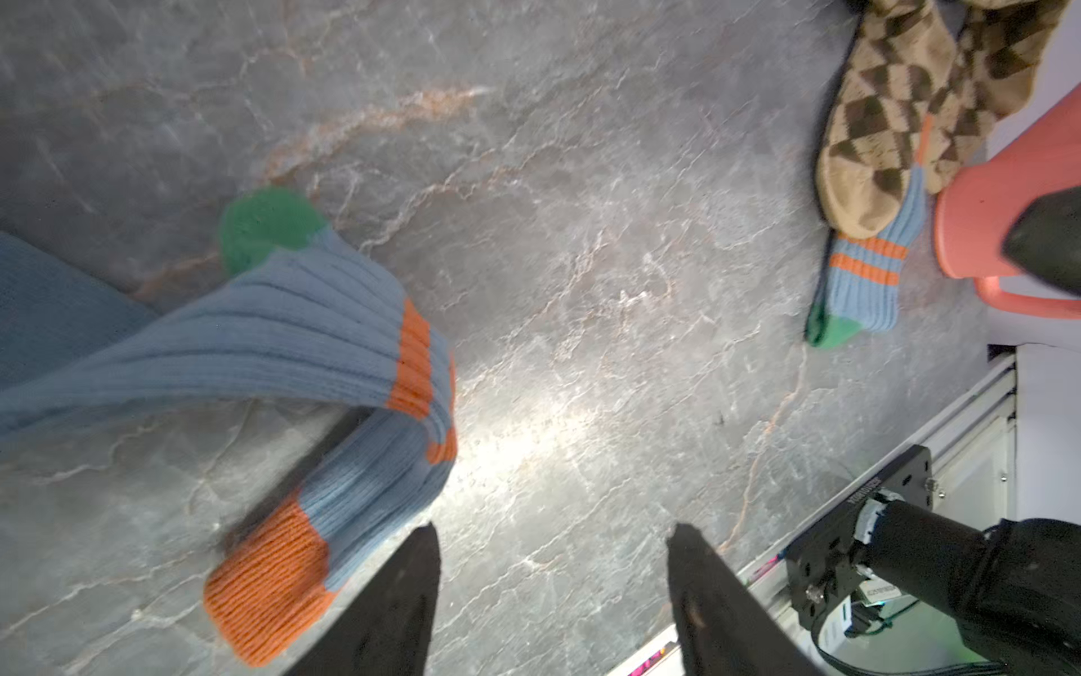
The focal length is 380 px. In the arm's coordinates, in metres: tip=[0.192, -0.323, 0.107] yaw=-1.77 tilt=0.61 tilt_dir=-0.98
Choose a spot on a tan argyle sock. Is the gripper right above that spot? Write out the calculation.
Tan argyle sock: at (871, 134)
Where the gripper would land: (459, 441)
Offset right in the picture ~ 0.279 m
Offset up in the picture ~ 0.170 m
Picture right, in the arm's axes = (cos(yaw), sin(yaw)) = (cos(-1.77), sin(-1.77)) = (-0.198, -0.980)
Picture up, in the arm's axes = (-sin(yaw), cos(yaw)) = (0.980, -0.198)
Move = offset right * picture right + offset up * picture up = 0.279 * (-0.198, -0.980) + 0.170 * (0.980, -0.198) = (0.111, -0.307) m
New position = tip + move = (0.192, -0.323) + (0.111, -0.307) = (0.303, -0.630) m
Length of the move = sqrt(0.111**2 + (-0.307)**2) = 0.326 m
Lined up (within 0.02 m)? 0.326 >= 0.02, so no
